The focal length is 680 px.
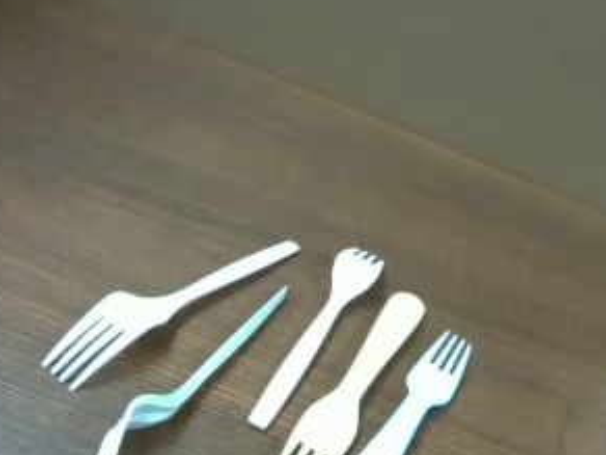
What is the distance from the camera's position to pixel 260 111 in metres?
0.579

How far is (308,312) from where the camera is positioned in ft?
1.250

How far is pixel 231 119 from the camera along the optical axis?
55.3 cm

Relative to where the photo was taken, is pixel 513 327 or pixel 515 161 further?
pixel 515 161

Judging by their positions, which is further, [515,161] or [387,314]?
[515,161]

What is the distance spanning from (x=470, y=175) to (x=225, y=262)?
0.274 metres

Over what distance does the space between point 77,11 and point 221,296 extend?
386 millimetres

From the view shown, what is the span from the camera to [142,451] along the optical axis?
284 mm

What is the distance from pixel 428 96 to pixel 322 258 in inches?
9.83

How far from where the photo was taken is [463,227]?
0.508 meters

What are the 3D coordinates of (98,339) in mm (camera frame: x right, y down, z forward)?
(-91, 51, 318)

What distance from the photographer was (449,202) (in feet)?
1.751

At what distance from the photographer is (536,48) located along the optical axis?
1.826ft

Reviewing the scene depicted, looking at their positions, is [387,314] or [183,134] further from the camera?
[183,134]

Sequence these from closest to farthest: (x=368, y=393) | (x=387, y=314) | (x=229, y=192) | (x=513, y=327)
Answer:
(x=368, y=393), (x=387, y=314), (x=513, y=327), (x=229, y=192)

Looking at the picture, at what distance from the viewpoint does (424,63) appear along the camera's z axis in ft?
1.960

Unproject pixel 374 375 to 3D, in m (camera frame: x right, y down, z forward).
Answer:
(0.038, 0.077, 0.347)

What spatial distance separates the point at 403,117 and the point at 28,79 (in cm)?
30.7

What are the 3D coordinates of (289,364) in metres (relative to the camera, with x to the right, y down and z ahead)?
(-0.006, 0.070, 0.343)

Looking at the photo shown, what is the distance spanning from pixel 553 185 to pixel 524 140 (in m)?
0.052

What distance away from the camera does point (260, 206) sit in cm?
45.9

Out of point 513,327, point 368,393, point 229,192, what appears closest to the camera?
point 368,393

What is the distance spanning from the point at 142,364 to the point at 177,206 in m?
0.135
